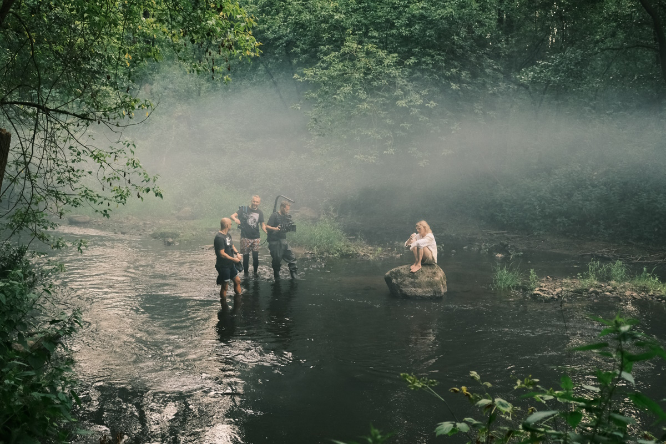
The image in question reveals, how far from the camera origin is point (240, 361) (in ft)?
23.5

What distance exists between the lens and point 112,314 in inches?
368

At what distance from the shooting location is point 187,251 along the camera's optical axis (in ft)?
55.1

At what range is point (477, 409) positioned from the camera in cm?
579

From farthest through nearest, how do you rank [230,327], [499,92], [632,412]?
[499,92], [230,327], [632,412]

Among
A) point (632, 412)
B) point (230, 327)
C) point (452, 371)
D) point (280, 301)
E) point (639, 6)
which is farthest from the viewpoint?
point (639, 6)

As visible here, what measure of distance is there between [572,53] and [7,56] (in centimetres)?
1834

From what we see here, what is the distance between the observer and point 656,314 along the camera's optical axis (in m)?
9.80

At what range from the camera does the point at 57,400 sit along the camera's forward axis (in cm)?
395

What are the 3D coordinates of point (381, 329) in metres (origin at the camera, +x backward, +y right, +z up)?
(-8.91, 0.87, -1.95)

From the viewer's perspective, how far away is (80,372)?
655 cm

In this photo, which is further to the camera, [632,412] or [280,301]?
[280,301]

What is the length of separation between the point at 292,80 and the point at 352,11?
8346mm

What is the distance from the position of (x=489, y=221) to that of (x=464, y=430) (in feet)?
66.8

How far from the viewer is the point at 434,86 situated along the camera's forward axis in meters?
22.0

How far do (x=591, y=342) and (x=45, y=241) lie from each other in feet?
29.5

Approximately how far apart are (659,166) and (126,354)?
19587 millimetres

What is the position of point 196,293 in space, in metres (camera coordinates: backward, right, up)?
(-11.15, -3.09, -1.61)

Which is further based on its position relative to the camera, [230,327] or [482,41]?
[482,41]

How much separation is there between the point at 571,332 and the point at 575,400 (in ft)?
23.8

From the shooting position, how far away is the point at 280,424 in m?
5.42

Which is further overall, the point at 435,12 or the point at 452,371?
the point at 435,12

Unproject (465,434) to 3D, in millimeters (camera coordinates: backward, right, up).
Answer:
(-5254, 1409, -2259)
